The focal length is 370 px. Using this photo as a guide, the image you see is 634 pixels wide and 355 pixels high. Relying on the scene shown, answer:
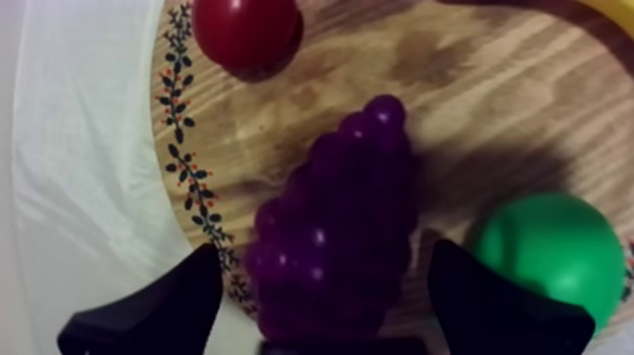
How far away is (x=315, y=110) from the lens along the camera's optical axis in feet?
0.604

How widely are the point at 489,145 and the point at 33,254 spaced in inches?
17.46

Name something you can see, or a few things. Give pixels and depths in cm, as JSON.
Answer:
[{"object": "small red fruit", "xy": [245, 30], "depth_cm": 14.7}, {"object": "pear", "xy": [557, 261], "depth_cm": 10.4}, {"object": "wooden board", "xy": [472, 85], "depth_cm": 15.8}]

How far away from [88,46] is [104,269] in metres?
0.186

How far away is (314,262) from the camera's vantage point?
137 millimetres

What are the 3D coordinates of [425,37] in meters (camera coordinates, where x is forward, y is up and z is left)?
(0.161, 0.069, -0.053)

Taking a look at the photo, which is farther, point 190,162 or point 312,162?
point 190,162

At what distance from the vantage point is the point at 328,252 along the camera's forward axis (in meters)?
0.137

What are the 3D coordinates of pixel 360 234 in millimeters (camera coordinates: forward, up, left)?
(139, -21, -17)

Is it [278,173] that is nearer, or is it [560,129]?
[560,129]

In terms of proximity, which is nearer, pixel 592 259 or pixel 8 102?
pixel 592 259

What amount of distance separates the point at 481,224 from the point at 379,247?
63 millimetres

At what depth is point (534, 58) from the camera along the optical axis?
14.5 centimetres

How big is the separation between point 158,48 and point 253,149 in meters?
0.090

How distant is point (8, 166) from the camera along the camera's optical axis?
0.987ft

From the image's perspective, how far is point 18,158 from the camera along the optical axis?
11.60 inches

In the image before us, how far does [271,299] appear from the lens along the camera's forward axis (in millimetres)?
146

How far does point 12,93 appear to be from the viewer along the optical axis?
282 millimetres
